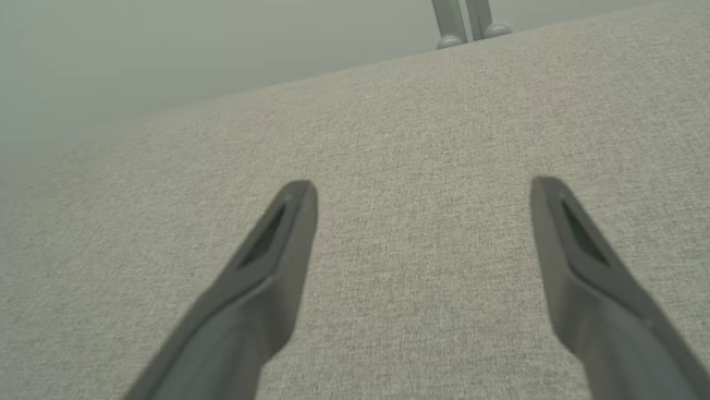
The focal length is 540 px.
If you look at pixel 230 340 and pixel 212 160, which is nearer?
pixel 230 340

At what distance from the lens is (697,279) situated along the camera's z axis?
0.679ft

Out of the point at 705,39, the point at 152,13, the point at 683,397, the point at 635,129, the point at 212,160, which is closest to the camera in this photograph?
the point at 683,397

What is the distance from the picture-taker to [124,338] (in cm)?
29.1

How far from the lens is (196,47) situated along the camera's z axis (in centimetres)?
82.1

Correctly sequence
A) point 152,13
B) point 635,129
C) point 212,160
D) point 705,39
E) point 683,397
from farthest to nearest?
point 152,13 → point 212,160 → point 705,39 → point 635,129 → point 683,397

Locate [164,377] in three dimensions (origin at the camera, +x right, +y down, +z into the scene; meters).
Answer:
(-0.023, 0.022, 0.071)

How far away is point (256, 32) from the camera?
0.792m

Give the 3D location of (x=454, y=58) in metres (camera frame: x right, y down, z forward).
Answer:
(0.082, -0.116, 0.426)

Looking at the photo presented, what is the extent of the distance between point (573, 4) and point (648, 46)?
0.405 m

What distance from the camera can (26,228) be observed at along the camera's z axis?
41.6cm

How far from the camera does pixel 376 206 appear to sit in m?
0.299

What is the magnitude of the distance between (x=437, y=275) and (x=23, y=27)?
85.7 centimetres

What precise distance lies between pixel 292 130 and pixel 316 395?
217 mm

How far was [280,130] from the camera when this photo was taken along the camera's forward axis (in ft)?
1.331

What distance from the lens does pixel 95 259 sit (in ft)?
1.153

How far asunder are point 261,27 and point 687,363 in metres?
0.791

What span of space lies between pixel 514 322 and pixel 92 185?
1.150 feet

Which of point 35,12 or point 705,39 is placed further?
point 35,12

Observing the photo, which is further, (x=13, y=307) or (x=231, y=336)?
(x=13, y=307)

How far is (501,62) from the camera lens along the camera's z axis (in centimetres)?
39.0

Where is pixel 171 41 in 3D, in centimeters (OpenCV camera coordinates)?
(-27.7, -24.1, 82.2)

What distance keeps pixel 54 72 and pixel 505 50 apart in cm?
77.4
